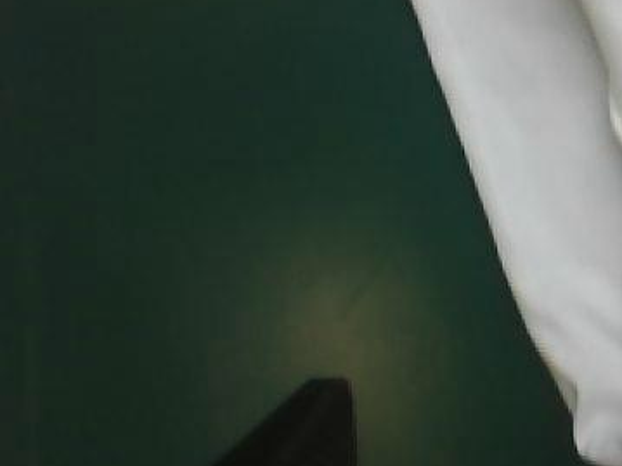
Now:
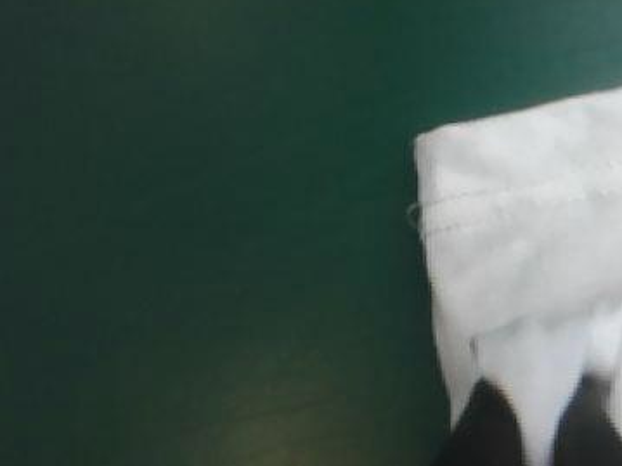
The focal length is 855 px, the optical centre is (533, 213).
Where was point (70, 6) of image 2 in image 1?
out of view
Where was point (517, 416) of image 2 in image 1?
on the gripper
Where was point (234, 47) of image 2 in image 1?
out of view
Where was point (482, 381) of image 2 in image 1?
on the gripper
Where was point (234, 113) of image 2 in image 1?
out of view
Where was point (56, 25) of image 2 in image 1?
out of view
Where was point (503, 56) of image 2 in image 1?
out of view
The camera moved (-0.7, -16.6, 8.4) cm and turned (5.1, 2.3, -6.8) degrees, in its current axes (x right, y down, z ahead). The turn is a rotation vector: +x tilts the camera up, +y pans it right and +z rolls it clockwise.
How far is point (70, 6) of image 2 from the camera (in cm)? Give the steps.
Match in image 1: out of view, so can't triangulate
Estimated depth ≈ 20.9 cm
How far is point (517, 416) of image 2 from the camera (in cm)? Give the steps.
Match in image 1: it moves with the camera, so can't triangulate
Estimated depth ≈ 10.3 cm
